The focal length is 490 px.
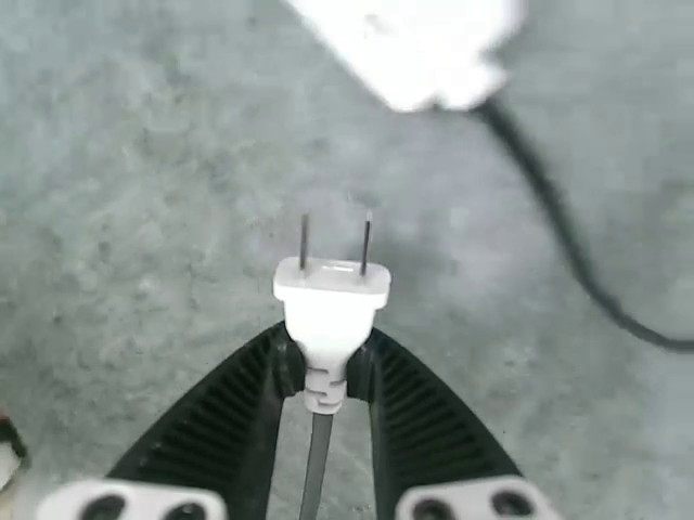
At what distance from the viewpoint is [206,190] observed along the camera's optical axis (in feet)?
0.425

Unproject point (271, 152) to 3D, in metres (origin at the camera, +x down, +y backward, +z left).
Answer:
(-0.028, -0.124, 0.022)

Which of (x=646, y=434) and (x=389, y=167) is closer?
(x=389, y=167)

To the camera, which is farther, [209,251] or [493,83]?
[209,251]

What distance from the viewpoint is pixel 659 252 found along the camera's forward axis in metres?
0.135

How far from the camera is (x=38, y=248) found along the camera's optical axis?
0.139 meters

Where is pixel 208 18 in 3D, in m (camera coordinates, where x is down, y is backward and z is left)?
(-0.054, -0.111, 0.033)

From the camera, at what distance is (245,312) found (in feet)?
0.482

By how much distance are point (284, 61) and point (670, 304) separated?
12.6 cm

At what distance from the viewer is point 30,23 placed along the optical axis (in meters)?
0.112

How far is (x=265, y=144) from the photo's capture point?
124 millimetres

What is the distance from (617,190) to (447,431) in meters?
0.079

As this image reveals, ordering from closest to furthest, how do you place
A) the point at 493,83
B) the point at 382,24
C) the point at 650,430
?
the point at 382,24 < the point at 493,83 < the point at 650,430

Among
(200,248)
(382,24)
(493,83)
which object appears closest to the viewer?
(382,24)

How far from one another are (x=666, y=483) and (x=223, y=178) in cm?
18.7

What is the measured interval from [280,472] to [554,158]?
0.140 meters

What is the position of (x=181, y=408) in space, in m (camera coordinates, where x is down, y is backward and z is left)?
(0.028, -0.092, 0.033)

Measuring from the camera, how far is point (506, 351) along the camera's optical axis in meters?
0.152

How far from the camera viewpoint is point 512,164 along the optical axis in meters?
0.124

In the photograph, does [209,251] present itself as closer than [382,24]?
No

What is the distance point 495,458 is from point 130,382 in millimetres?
124

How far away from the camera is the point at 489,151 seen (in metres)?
0.122

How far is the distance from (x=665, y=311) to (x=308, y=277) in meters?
0.108
